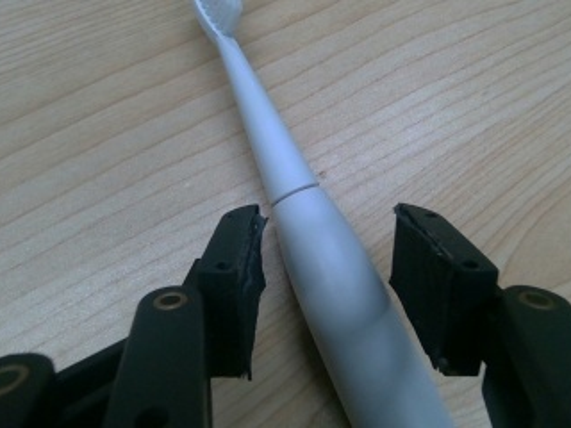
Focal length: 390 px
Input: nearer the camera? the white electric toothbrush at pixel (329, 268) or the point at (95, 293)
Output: The white electric toothbrush at pixel (329, 268)
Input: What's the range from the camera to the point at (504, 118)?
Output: 0.140 meters
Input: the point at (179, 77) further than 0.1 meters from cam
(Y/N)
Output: Y
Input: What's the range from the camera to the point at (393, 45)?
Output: 0.143 meters
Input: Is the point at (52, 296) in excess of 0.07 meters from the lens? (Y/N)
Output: Y
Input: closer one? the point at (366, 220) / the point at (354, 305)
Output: The point at (354, 305)
